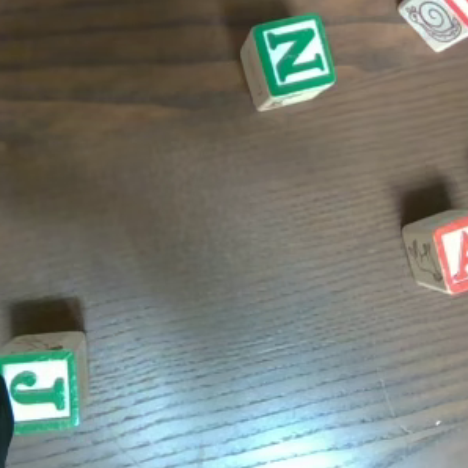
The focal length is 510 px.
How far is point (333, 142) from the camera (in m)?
0.238
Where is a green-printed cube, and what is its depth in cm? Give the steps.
Position in the image: (41, 365)
Endpoints: (37, 336), (45, 431)
Span in pixels = √((45 - 37)² + (431 - 336)²) = 95 px
Actual span ≈ 3.6 cm
Distance from the camera = focal length × actual span / span in pixels = 510 × 3.6 / 95 = 19.3 cm
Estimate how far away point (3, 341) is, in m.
0.214
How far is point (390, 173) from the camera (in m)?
0.244
